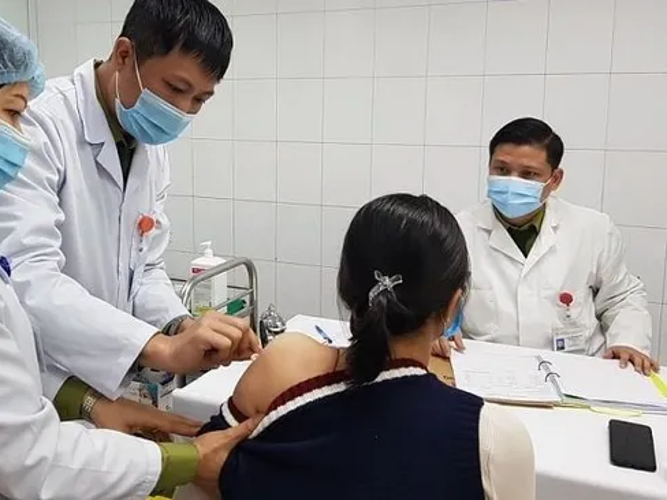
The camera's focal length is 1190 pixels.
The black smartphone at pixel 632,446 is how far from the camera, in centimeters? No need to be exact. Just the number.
210
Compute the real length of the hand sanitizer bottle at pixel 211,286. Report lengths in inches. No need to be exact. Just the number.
7
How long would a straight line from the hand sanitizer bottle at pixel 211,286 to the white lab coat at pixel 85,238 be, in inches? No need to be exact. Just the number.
42
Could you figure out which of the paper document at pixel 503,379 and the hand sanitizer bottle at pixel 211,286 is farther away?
hand sanitizer bottle
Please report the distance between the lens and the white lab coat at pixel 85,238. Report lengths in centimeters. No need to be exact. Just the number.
217
